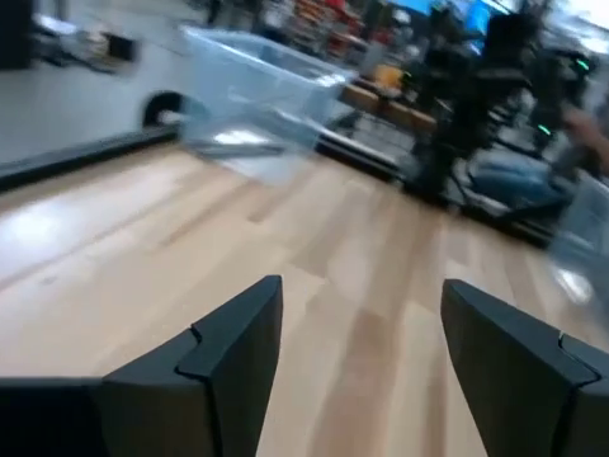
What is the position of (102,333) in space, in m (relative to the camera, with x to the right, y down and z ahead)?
(-0.126, 0.065, 0.261)

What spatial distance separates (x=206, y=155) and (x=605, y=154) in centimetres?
56.5

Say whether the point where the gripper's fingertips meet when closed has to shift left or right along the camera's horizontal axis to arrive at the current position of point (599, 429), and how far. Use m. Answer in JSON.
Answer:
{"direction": "right", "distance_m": 0.023}

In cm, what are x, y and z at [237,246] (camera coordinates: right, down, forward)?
(-6.1, 1.7, 38.2)

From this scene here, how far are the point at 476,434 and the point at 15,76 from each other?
3356 mm

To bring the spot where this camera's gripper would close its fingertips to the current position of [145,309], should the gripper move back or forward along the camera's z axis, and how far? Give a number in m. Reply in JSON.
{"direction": "forward", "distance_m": 0.179}

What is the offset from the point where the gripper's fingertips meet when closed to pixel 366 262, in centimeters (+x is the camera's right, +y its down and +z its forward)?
(4.8, 1.5, 31.6)

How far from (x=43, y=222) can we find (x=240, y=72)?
0.281m

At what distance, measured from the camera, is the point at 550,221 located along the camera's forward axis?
687 mm

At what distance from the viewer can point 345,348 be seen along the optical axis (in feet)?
1.021

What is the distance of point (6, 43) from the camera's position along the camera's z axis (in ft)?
9.551

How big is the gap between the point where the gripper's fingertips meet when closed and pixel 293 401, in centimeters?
17.5

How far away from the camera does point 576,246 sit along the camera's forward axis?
1.876ft

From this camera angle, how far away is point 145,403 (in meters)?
0.042

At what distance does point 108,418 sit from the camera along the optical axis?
3.6 centimetres

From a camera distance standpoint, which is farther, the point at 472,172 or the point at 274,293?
the point at 472,172

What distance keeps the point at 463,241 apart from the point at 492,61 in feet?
0.777

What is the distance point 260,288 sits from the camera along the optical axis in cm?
9.8

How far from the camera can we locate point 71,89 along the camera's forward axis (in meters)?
2.823

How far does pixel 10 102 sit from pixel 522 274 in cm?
284.5

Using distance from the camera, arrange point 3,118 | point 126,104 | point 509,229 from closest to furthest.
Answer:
point 509,229, point 3,118, point 126,104

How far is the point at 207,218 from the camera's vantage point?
0.405m

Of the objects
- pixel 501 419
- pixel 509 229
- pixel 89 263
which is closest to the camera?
pixel 501 419

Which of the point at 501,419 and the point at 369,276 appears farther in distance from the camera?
the point at 369,276

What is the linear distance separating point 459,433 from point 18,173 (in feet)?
1.344

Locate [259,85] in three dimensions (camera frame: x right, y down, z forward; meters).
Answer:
(-0.054, -0.174, 0.505)

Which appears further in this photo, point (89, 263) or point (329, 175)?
point (329, 175)
